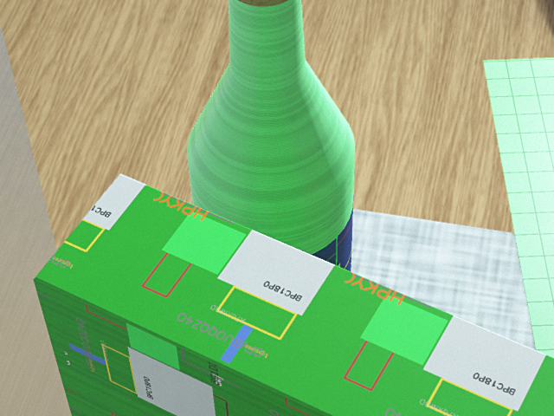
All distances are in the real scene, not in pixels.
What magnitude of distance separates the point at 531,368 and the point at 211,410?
10.4cm

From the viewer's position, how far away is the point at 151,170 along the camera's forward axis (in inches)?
77.75

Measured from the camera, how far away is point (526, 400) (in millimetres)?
393

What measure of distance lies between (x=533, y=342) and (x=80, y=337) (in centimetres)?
37.3

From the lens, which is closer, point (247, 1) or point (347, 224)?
point (247, 1)

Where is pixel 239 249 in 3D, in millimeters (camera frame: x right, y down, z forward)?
(-12, 13, 432)

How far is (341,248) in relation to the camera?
619 millimetres

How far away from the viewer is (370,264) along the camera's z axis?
78.4 cm

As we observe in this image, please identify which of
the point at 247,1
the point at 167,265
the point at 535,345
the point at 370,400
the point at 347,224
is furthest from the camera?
the point at 535,345

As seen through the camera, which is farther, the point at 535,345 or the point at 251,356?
the point at 535,345

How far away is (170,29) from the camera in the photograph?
2.168 metres

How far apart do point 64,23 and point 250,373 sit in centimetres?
185.0

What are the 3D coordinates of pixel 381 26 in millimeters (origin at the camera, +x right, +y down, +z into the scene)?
(171, -298, 2161)

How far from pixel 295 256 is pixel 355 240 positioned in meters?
0.368

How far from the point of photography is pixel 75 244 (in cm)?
43.5

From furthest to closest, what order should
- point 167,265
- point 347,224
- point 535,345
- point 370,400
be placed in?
point 535,345 > point 347,224 > point 167,265 > point 370,400

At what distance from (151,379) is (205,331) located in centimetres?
3.6

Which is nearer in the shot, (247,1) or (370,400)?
(370,400)

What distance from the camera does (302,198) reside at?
57.1 centimetres

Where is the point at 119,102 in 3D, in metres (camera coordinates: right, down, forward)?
(-0.247, -0.165, 2.066)

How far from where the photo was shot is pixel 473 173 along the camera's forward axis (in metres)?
1.955

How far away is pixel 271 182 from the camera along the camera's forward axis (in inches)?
22.21
